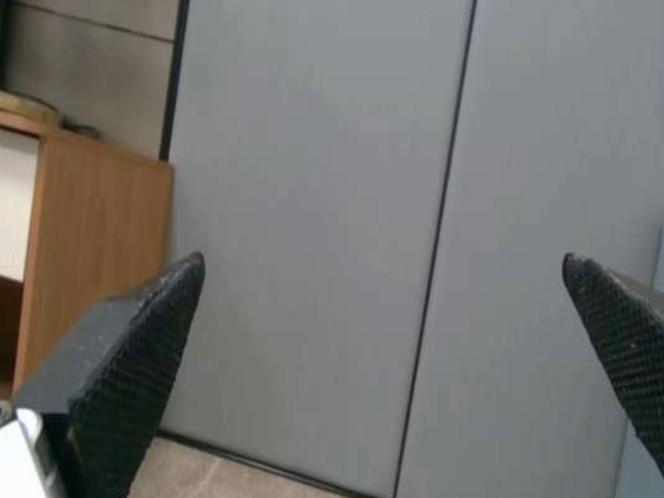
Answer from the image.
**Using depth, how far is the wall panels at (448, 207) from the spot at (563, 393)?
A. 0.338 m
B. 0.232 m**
A. 0.338 m

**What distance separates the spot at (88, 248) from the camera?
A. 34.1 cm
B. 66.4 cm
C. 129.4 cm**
B. 66.4 cm

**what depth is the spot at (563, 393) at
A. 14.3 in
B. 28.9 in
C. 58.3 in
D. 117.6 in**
B. 28.9 in

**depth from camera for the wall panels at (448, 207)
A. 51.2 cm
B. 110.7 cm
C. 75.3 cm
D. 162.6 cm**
C. 75.3 cm

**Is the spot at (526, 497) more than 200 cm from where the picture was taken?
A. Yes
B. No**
B. No

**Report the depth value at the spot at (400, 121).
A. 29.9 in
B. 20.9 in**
A. 29.9 in

